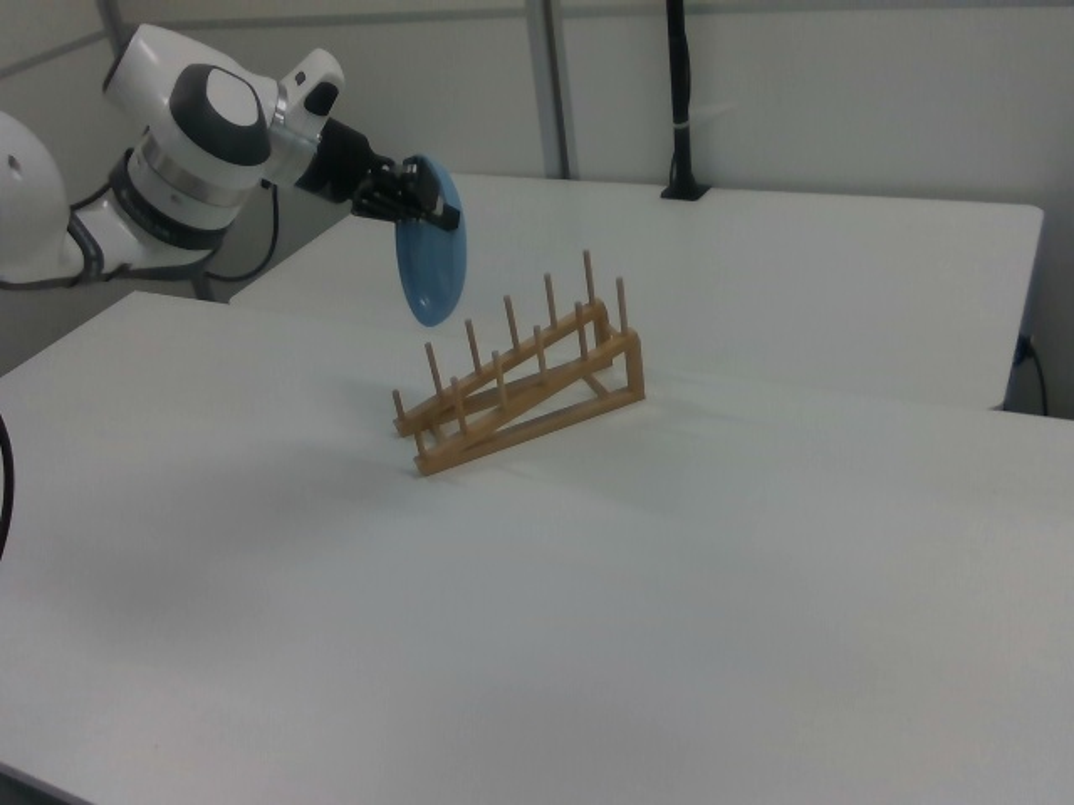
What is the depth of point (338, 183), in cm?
98.4
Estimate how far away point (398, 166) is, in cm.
100.0
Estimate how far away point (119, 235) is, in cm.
84.9
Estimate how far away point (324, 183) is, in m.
0.98
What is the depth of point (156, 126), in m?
0.83
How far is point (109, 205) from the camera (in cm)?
86.9
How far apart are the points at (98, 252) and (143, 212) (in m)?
0.06
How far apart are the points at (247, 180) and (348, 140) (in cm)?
15.2
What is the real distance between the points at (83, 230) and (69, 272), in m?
0.05
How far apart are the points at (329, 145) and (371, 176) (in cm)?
5.5
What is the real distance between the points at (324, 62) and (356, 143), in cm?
8.1
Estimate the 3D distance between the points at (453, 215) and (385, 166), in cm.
10.1
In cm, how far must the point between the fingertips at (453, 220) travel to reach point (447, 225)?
0.9
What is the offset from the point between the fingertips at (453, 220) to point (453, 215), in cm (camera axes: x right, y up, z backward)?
0.2, 0.2, 2.0
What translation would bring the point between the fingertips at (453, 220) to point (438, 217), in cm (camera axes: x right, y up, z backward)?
-1.4, -0.1, 2.4
